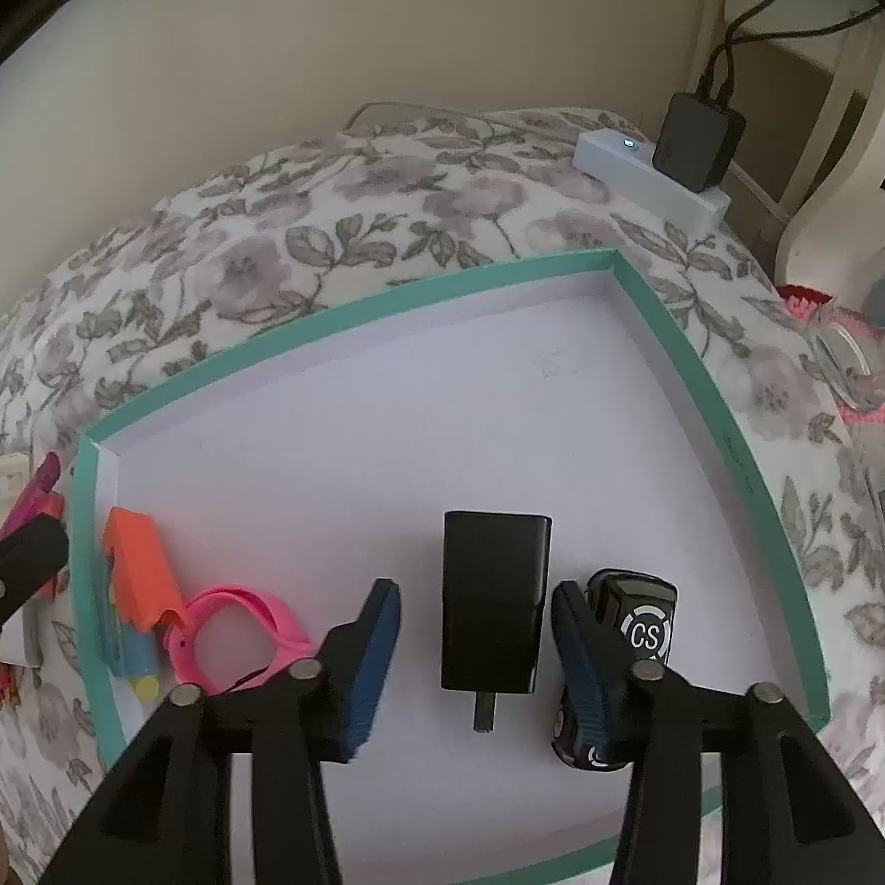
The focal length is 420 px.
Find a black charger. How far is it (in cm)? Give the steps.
Location: (496, 554)
Edges: (442, 619), (541, 625)
Span in pixels = sqrt((541 - 442)^2 + (625 - 619)^2) = 99 px
Physical span ≈ 2.7 cm
Depth = focal length * physical span / span in pixels = 420 * 2.7 / 99 = 11.5 cm
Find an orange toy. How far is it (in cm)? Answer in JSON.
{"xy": [144, 588], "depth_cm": 11.5}
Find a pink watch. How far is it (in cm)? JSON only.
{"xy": [273, 613], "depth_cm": 13.1}
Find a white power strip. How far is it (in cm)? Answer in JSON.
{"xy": [606, 154], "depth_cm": 22.0}
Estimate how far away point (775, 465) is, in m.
0.17
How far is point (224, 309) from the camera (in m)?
0.20
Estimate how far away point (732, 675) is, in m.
0.13
